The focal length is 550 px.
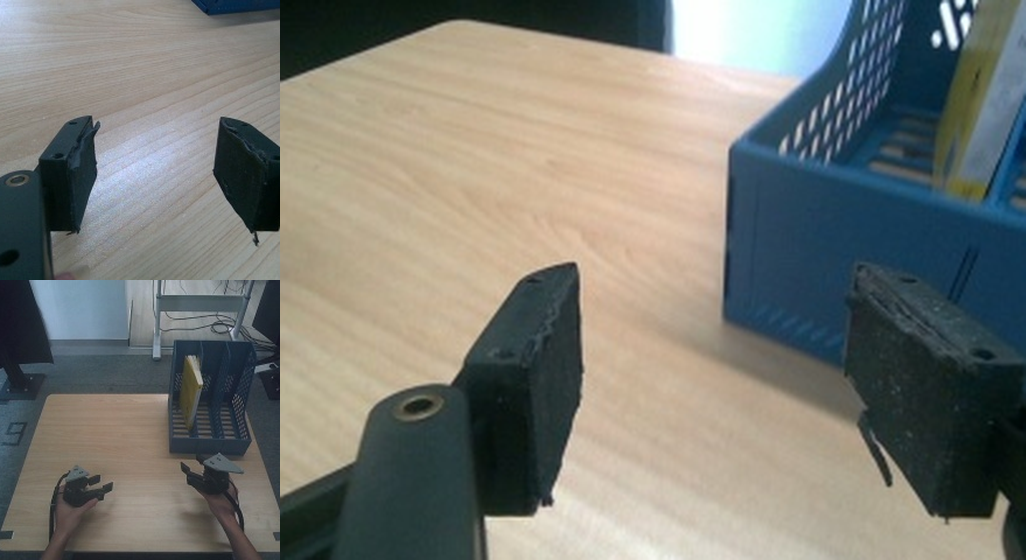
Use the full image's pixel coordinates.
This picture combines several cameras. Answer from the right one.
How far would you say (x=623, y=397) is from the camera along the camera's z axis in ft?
0.730

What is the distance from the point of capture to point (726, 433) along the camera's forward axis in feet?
0.683

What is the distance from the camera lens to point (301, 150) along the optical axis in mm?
402

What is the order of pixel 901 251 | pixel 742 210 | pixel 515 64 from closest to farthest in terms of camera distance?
pixel 901 251
pixel 742 210
pixel 515 64

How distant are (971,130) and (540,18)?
151.8 cm

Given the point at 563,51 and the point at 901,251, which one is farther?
the point at 563,51

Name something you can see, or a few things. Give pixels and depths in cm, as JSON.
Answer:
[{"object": "rack", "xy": [853, 220], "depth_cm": 18.1}, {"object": "book", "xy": [1004, 71], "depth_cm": 21.4}]

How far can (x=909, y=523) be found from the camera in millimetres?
178

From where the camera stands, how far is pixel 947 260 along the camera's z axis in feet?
0.558

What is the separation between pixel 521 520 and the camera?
0.187 meters

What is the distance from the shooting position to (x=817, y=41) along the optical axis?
1.699m

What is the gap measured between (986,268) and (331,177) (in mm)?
384

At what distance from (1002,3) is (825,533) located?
9.27 inches

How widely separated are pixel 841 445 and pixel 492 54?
49.8 cm

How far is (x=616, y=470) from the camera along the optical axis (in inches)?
7.83

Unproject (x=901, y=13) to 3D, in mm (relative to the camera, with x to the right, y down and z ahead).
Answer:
(155, -166, 334)

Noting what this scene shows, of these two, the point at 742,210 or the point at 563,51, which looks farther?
the point at 563,51

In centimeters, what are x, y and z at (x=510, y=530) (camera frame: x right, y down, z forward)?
(-4.7, 8.4, 18.5)
